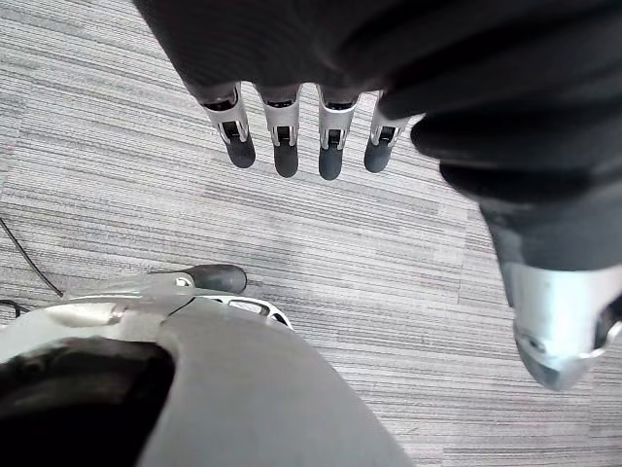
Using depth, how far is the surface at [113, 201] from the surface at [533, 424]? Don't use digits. one hundred six centimetres
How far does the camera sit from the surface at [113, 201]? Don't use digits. fifty-two centimetres
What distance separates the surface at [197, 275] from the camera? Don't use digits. fifty-two centimetres
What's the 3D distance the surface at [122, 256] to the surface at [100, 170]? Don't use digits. fifteen centimetres
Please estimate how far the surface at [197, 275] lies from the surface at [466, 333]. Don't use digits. sixty-one centimetres
